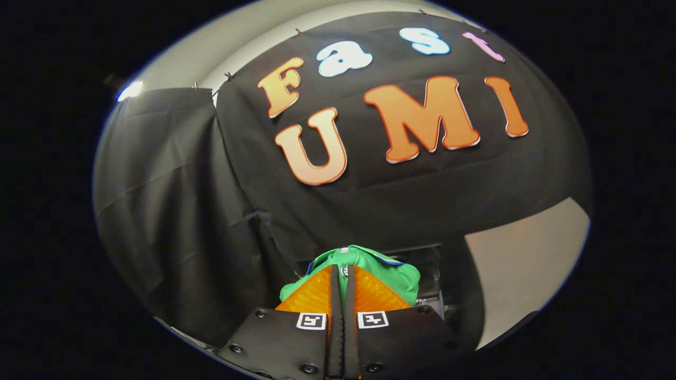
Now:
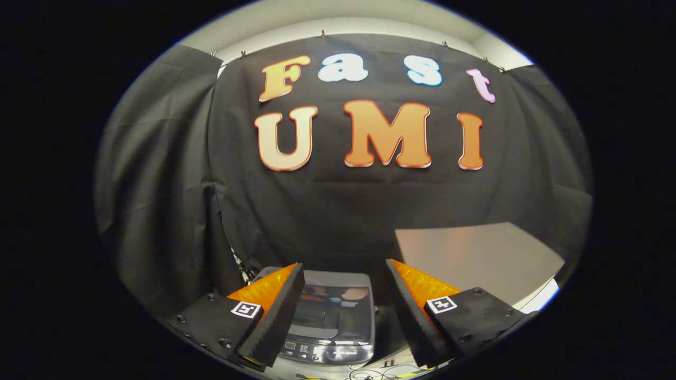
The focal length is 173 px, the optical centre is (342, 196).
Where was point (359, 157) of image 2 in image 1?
[401, 149]
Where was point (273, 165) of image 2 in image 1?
[311, 181]
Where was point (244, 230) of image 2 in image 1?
[302, 249]
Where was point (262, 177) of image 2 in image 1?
[303, 195]
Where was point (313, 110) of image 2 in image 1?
[332, 111]
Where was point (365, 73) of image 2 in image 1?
[369, 56]
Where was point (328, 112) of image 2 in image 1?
[349, 109]
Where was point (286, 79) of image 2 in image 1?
[287, 87]
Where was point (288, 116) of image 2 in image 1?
[307, 126]
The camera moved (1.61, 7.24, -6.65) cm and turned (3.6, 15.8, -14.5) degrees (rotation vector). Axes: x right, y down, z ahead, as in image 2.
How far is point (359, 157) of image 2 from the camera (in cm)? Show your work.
In image 1: (401, 149)
Lens distortion: too large to triangulate
Estimated depth ≈ 67.8 cm
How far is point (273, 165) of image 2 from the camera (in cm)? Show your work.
In image 1: (311, 181)
Lens distortion: too large to triangulate
Estimated depth ≈ 73.2 cm
